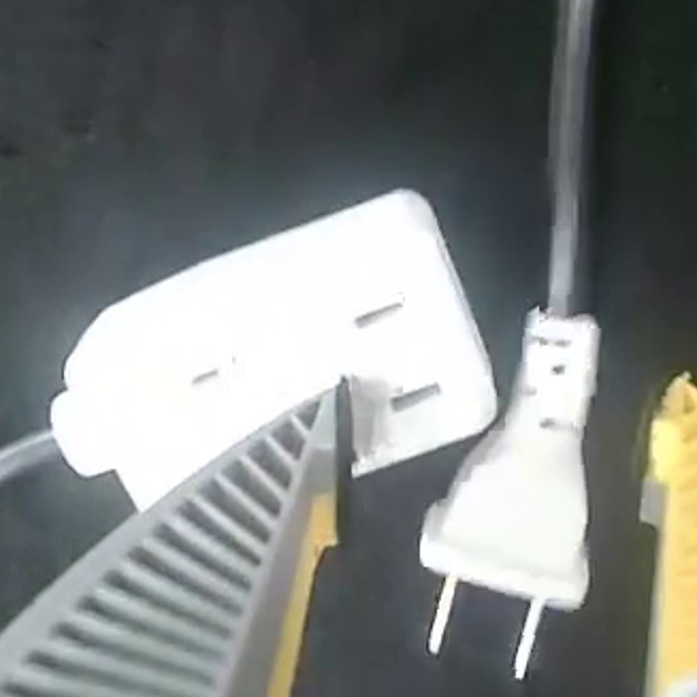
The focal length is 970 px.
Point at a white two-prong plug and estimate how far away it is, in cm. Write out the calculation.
Position in the image: (506, 529)
Opposite edges: (450, 491), (585, 498)
Apparent size = √((585 − 450)² + (498 − 491)²) = 135 px
Actual size ≈ 1.9 cm
Distance from the camera = focal length × actual size ÷ apparent size = 970 × 1.9 ÷ 135 = 13.7 cm
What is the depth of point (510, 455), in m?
0.138
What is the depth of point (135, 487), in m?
0.135
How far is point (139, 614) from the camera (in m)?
0.088
